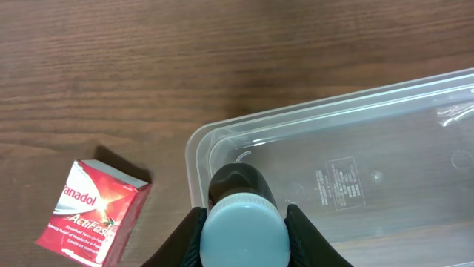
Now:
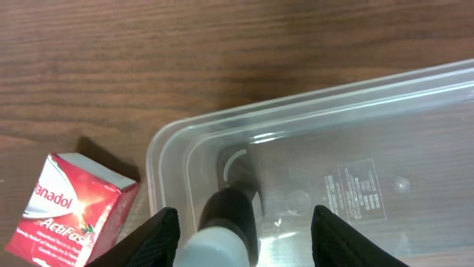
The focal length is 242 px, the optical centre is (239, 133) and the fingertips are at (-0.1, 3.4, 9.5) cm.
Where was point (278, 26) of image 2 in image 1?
[265, 52]
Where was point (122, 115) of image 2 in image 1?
[134, 126]
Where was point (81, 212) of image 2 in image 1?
[104, 208]
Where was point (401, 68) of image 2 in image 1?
[363, 86]
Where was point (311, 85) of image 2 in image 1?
[294, 100]
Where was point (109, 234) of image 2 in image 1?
[126, 227]
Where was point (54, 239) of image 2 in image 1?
[81, 232]
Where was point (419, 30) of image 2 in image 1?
[376, 56]
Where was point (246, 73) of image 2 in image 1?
[239, 91]
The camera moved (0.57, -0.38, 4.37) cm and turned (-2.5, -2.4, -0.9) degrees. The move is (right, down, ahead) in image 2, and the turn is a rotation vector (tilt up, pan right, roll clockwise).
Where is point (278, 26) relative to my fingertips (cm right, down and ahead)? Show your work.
Match in image 1: (265, 52)
Lens distortion: small
Corrected for the turn = (265, 52) rotated by (2.5, 2.4, 0.9) degrees = (277, 40)
Disparity in y = 40 − 26 = 14 px
Pixels from centre = 40 − 133 = -93 px
Depth = (focal length × move down − pixels from centre × move ahead) ÷ disparity = (242 × (-0.38) − (-93) × 4.37) ÷ 14 = (-91.96 − (-406.41)) ÷ 14 = 314.45 ÷ 14 = 22.5 cm
Right of the camera = (x − centre x) × depth ÷ focal length = (278 − 239) × 22.5 ÷ 242 = 3.6 cm
Down from the camera = (y − centre y) × depth ÷ focal length = (26 − 133) × 22.5 ÷ 242 = -9.9 cm
Offset = (right, down, depth) − fingertips = (3.6, -9.9, 22.5) − (-0.1, 3.4, 9.5) = (3.7, -13.3, 13.0) cm
Would the fingertips close on that exact spot? no
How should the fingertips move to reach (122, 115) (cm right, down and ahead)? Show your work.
Match in image 1: (134, 126)
Lens distortion: small
Corrected for the turn = (134, 126) rotated by (2.5, 2.4, 0.9) degrees = (146, 114)
Disparity in x = 146 − 122 = 24 px
Pixels from centre = 146 − 239 = -93 px
Depth = (focal length × move right − pixels from centre × move ahead) ÷ disparity = (242 × 0.57 − (-93) × 4.37) ÷ 24 = (137.94 − (-406.41)) ÷ 24 = 544.35 ÷ 24 = 22.7 cm
Right of the camera = (x − centre x) × depth ÷ focal length = (122 − 239) × 22.7 ÷ 242 = -11.0 cm
Down from the camera = (y − centre y) × depth ÷ focal length = (115 − 133) × 22.7 ÷ 242 = -1.7 cm
Offset = (right, down, depth) − fingertips = (-11.0, -1.7, 22.7) − (-0.1, 3.4, 9.5) = (-10.9, -5.1, 13.2) cm
Would the fingertips close on that exact spot? no
